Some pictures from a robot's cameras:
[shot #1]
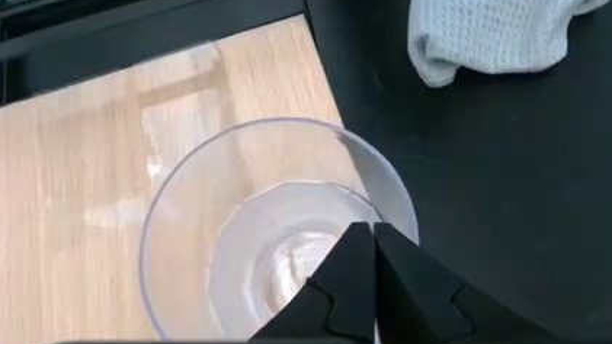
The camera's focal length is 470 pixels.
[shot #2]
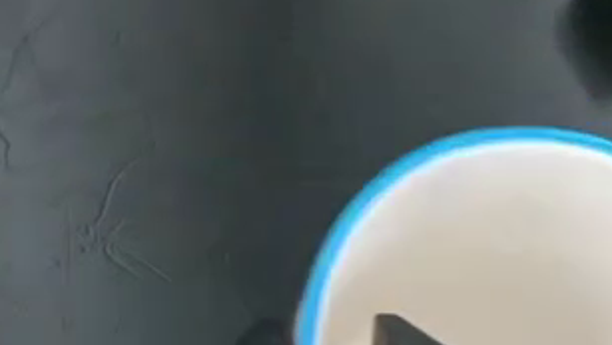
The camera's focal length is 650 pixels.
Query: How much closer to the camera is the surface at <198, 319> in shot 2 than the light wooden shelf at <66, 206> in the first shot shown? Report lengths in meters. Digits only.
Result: 0.031
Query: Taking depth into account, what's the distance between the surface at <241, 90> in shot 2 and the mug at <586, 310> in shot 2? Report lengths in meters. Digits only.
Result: 0.156
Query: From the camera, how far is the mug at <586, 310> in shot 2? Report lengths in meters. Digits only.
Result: 0.129
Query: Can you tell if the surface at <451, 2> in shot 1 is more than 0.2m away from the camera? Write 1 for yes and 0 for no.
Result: 1
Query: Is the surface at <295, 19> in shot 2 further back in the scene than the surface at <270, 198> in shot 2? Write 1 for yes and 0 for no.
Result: 1
